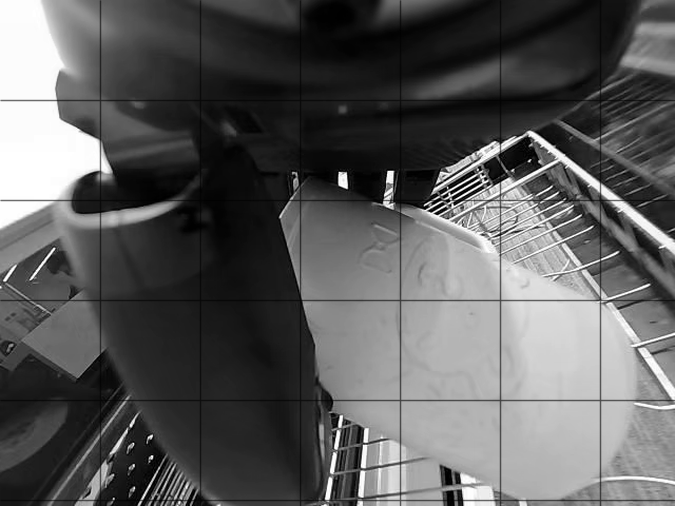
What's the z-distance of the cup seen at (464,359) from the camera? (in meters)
0.080
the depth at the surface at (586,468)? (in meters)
0.080
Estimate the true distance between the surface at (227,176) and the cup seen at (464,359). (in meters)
0.069
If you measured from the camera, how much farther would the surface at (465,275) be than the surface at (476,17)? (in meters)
0.044
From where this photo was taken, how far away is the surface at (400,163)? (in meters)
0.077
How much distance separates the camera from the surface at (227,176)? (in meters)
0.051
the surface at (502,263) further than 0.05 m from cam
yes
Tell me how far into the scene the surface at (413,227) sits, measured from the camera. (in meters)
0.088
